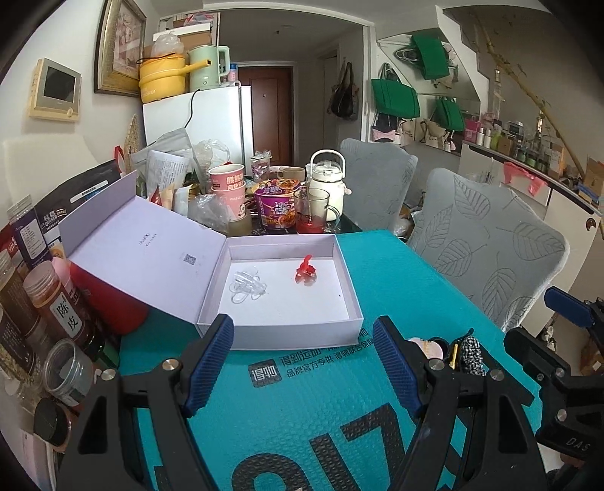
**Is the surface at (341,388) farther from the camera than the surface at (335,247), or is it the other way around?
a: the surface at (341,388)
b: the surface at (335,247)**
b

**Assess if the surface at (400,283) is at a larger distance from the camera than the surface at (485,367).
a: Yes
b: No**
a

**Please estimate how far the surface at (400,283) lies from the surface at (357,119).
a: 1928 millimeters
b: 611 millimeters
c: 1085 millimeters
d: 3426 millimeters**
a

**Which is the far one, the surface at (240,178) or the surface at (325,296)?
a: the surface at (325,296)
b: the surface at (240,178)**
b

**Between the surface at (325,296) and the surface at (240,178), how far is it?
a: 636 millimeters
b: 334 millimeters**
b

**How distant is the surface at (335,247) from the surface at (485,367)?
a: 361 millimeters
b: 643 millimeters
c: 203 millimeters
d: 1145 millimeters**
a

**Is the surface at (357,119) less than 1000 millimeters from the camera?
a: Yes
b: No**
b

